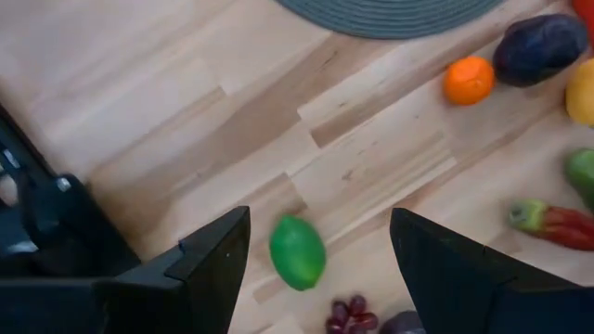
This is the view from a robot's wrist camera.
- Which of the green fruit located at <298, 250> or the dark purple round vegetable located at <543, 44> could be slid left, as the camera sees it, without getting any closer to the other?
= the green fruit
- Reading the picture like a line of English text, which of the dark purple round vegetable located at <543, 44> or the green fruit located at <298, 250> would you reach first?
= the green fruit
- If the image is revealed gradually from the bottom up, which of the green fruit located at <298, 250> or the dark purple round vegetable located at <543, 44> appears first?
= the green fruit
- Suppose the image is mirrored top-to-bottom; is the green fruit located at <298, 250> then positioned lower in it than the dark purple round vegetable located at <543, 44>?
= no
